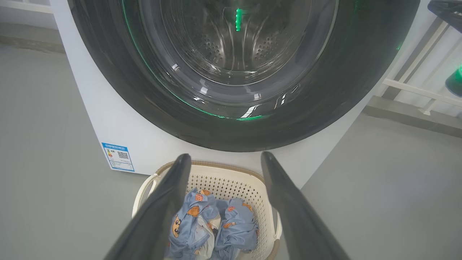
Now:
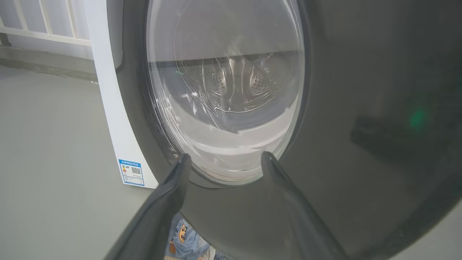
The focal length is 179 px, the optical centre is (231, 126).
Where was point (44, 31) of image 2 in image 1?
[20, 0]
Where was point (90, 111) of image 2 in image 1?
[75, 89]
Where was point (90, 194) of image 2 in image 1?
[74, 181]
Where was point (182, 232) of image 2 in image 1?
[176, 225]
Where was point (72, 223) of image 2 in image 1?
[54, 214]
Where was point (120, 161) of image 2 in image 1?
[103, 144]
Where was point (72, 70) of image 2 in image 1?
[54, 44]
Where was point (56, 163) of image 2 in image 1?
[36, 147]
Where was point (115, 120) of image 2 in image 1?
[91, 96]
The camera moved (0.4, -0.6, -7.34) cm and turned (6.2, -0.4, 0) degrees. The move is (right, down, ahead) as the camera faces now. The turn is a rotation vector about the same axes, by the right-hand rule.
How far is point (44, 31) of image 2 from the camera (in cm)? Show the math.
Match in image 1: (20, 0)
Lens distortion: too large to triangulate
Estimated depth ≈ 103.2 cm
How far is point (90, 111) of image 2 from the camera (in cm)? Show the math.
Match in image 1: (75, 89)
Lens distortion: too large to triangulate
Estimated depth ≈ 88.9 cm
